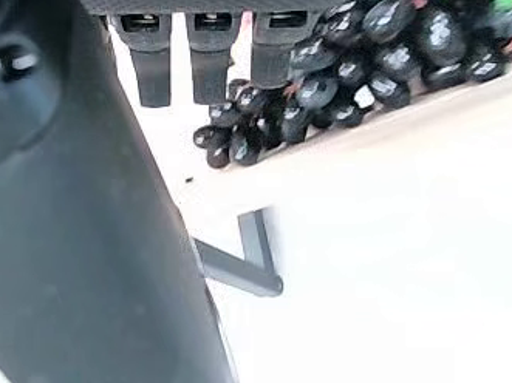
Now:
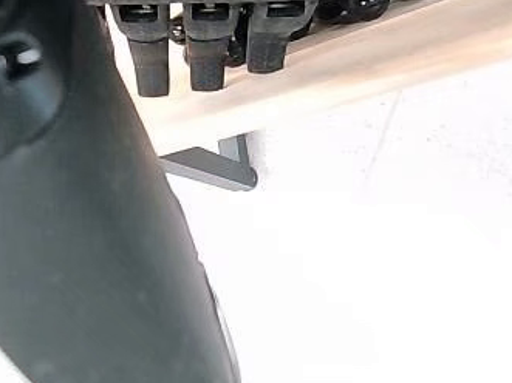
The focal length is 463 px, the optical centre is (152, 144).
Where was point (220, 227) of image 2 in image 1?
[248, 334]
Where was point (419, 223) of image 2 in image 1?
[445, 324]
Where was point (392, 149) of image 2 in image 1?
[408, 250]
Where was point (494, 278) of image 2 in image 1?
out of view
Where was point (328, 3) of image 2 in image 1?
[313, 112]
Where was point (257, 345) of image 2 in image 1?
out of view
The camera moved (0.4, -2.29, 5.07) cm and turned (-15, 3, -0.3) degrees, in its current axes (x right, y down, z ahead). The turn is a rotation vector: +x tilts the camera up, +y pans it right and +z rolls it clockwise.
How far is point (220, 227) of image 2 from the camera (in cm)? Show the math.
In image 1: (248, 334)
Lens distortion: small
Corrected for the turn = (248, 334) rotated by (15, -3, 0.3) degrees = (217, 203)
Shift in y = 203 - 227 = -24 px
Pixels from centre = 203 - 144 = 59 px
Depth = (focal length · move down - pixels from centre · move ahead) / shift = (463 · (-2.29) - 59 · 5.07) / (-24) = (-1060.27 - 299.13) / (-24) = -1359.4 / (-24) = 56.6 cm
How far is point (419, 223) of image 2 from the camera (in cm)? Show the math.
In image 1: (445, 324)
Lens distortion: small
Corrected for the turn = (445, 324) rotated by (15, -3, 0.3) degrees = (395, 193)
Shift in y = 193 - 223 = -30 px
Pixels from centre = 193 - 144 = 49 px
Depth = (focal length · move down - pixels from centre · move ahead) / shift = (463 · (-2.29) - 49 · 5.07) / (-30) = (-1060.27 - 248.43) / (-30) = -1308.7 / (-30) = 43.6 cm
